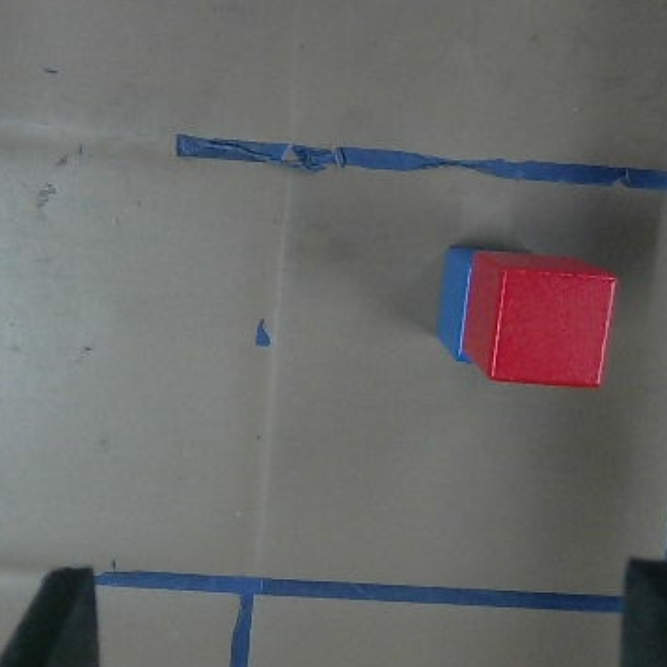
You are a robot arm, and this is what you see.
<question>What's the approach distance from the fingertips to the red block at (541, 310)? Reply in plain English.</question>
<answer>Close to 208 mm.</answer>
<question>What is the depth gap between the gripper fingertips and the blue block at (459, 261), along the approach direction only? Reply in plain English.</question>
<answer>It's 273 mm.</answer>
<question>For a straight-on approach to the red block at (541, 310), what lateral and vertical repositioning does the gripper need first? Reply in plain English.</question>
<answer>Slide 93 mm to the right and 19 mm up.</answer>
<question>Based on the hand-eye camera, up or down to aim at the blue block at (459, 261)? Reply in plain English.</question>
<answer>Up from the camera's view.</answer>
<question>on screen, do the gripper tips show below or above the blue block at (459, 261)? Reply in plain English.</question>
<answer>In the photo, the gripper tips are below the blue block at (459, 261).</answer>
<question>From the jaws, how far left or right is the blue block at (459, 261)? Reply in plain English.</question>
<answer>Roughly 70 mm to the right.</answer>
